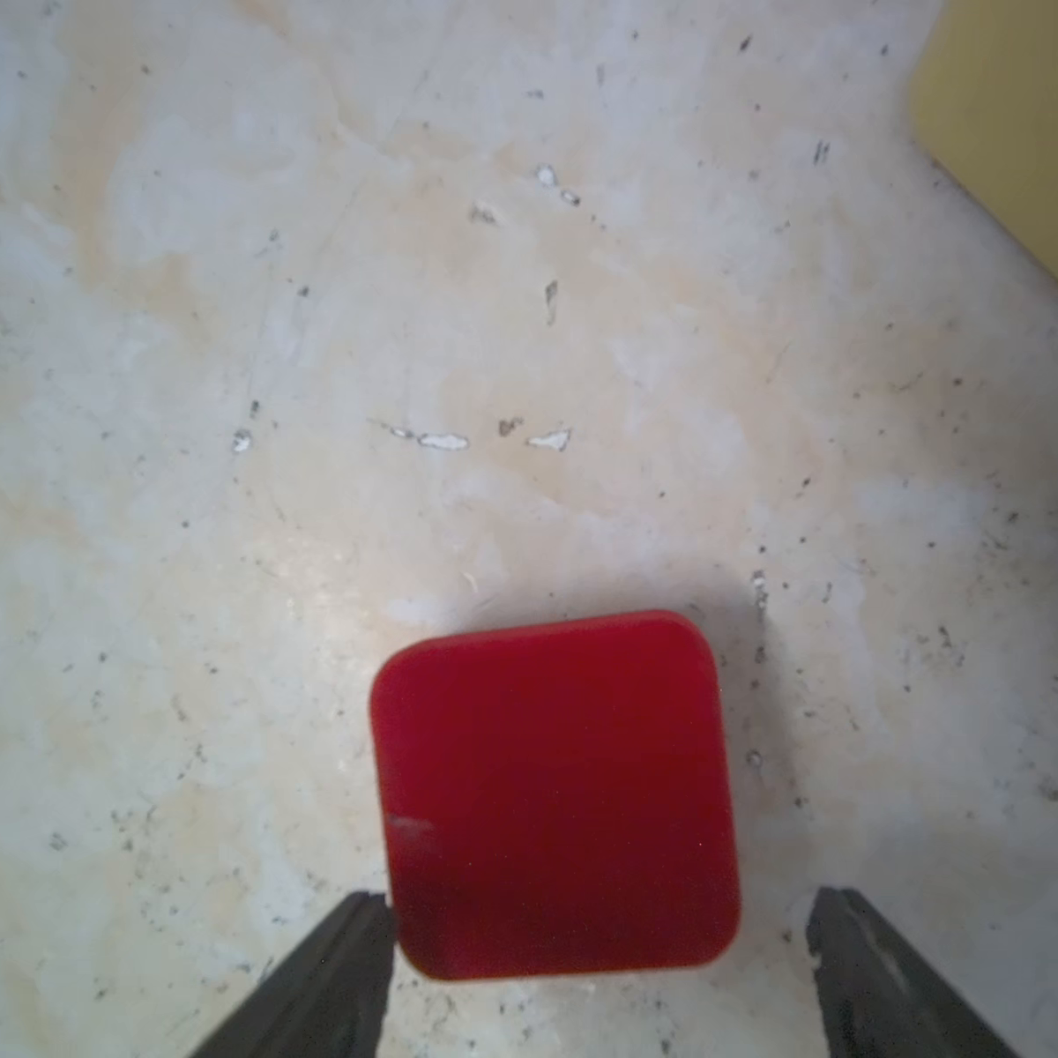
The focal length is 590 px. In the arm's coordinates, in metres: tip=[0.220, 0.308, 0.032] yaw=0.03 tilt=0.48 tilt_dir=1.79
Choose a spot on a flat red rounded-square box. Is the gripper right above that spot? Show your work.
Flat red rounded-square box: at (555, 797)
Where the gripper would land: (607, 897)
Offset right in the picture ≈ -0.007 m
Offset up in the picture ≈ 0.017 m
Picture right, in the arm's axes = (cos(yaw), sin(yaw)) = (cos(0.03), sin(0.03)) = (1.000, 0.030)
Picture up, in the arm's axes = (-sin(yaw), cos(yaw)) = (-0.030, 1.000)
Move = offset right · picture right + offset up · picture up = -0.007 · (1.000, 0.030) + 0.017 · (-0.030, 1.000) = (-0.008, 0.017) m
New position = tip + move = (0.220, 0.308) + (-0.008, 0.017) = (0.212, 0.325) m
Length of the move = √((-0.008)² + 0.017²) = 0.019 m
Lined up (within 0.02 m)? 0.019 < 0.02, so yes
